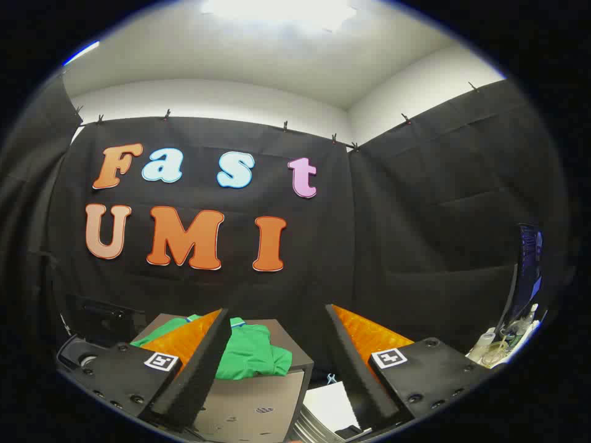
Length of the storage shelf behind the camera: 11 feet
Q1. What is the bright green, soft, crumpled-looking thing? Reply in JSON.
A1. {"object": "cloth garment"}

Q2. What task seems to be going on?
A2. The gripper seems to be approaching a green cloth, perhaps to handle or fold it.

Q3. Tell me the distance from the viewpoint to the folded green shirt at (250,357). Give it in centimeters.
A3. approx. 31.6 centimeters

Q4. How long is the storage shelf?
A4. The storage shelf is 11 feet long.

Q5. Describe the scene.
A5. A fisheye view shows a two-fingered gripper with orange parts and black-and-white markers in a room hung with black cloth. Large colourful letters are fixed to the back cloth. Below them, a piece of fabric lies on a box-like surface, and some bottles stand off to the right.

